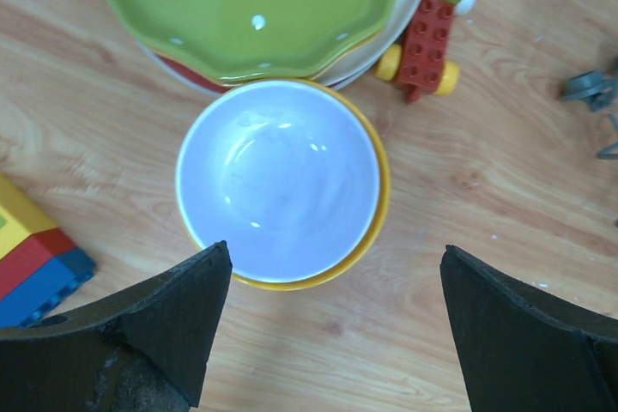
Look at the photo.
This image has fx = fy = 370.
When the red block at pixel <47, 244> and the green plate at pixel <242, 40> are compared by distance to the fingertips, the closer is the green plate.
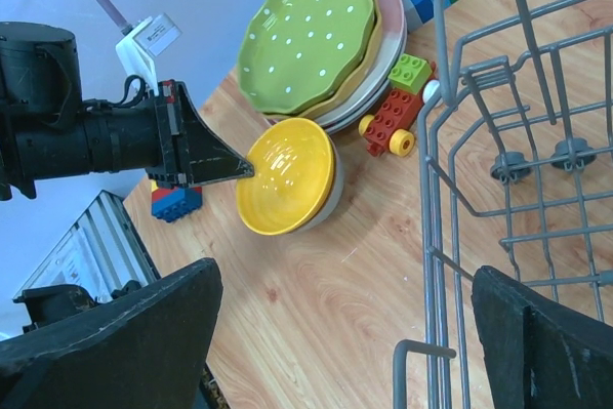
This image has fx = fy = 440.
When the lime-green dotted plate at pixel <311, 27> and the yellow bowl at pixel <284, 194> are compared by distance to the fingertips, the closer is the yellow bowl.
